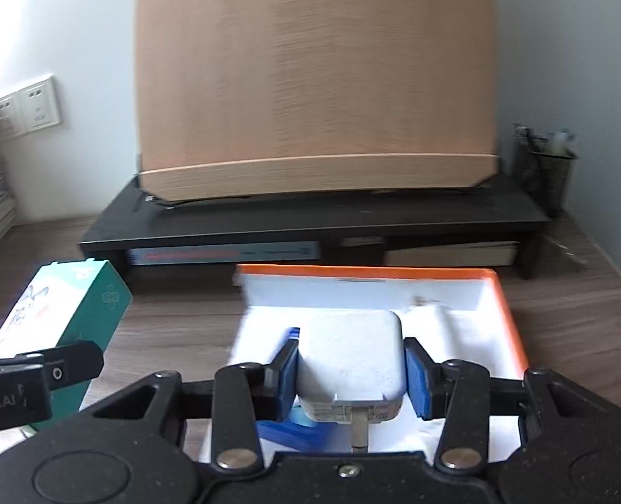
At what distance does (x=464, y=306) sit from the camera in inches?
13.23

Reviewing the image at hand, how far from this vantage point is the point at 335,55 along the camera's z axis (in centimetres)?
34.8

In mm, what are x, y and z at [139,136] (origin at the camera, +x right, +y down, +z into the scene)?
(-192, -128, 384)

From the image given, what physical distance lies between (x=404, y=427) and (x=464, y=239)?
210mm

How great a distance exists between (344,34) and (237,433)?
37.5 cm

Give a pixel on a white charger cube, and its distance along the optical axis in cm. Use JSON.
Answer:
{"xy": [352, 353], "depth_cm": 12.5}

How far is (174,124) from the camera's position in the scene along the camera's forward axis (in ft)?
1.243

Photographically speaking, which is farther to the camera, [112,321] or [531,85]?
[531,85]

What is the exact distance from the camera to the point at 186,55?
0.352 metres

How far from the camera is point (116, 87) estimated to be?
1.564 ft

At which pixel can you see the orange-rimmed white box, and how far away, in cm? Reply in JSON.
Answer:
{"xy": [501, 302], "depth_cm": 28.2}

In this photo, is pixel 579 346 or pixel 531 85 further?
pixel 531 85

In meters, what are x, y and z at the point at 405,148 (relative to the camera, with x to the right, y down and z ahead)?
(0.097, -0.108, 0.378)

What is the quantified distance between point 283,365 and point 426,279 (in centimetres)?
24.2

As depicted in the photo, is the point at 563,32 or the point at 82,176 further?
the point at 82,176

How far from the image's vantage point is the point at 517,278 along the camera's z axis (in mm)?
376

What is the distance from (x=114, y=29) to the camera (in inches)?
16.87

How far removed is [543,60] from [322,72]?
1.133 ft

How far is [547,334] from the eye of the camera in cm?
30.8

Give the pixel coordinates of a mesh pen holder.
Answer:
(548, 173)
